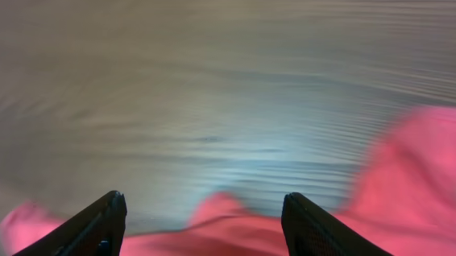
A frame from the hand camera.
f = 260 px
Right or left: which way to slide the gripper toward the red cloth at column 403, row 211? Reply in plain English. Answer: With the gripper as reference, the red cloth at column 403, row 211 sits to the right.
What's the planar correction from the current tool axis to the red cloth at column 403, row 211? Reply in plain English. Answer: The alignment correction needed for the red cloth at column 403, row 211 in gripper coordinates is 20.2 cm to the right and 13.2 cm down.
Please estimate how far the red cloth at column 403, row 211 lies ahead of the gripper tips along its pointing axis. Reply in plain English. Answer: Along the tool axis, the red cloth at column 403, row 211 sits beyond the tool tip by 12.6 cm.
